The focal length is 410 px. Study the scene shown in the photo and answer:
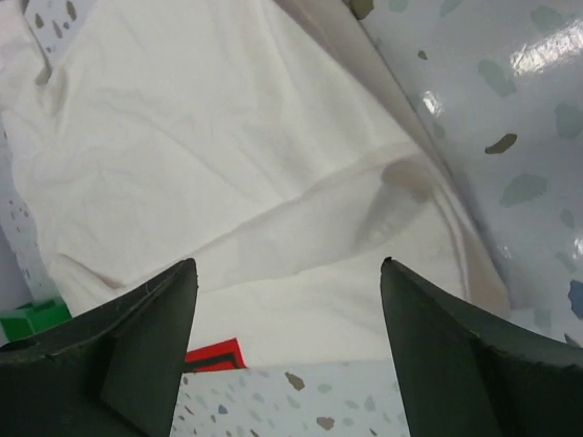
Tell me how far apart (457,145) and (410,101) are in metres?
0.031

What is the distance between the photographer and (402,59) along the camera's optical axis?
19.4 cm

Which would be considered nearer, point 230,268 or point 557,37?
point 557,37

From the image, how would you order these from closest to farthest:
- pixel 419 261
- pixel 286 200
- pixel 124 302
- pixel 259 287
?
pixel 124 302, pixel 419 261, pixel 286 200, pixel 259 287

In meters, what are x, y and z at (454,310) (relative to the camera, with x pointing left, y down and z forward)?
(-0.038, 0.021, 0.095)

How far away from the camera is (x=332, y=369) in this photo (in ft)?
0.963

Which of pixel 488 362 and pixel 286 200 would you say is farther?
pixel 286 200

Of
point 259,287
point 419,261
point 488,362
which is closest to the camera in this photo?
point 488,362

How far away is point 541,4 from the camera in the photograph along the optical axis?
6.07 inches

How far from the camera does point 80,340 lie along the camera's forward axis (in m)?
0.075

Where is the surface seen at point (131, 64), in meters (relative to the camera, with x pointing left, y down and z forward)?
(0.131, -0.127, 0.337)

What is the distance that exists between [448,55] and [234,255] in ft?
0.689

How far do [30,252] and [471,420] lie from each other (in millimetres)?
797

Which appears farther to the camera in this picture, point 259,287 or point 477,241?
point 259,287

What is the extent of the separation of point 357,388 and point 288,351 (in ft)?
0.201

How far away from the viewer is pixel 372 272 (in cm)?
24.4

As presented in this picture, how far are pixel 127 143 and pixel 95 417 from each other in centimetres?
34.6

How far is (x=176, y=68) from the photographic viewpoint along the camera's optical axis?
302 millimetres

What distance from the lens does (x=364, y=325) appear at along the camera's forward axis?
261mm

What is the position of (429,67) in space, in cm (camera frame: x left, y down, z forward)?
(-6.3, -6.9, 18.8)

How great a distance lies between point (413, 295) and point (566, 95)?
4.40 inches

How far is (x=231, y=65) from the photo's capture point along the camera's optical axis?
0.266m

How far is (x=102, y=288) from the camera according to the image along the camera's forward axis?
0.535m
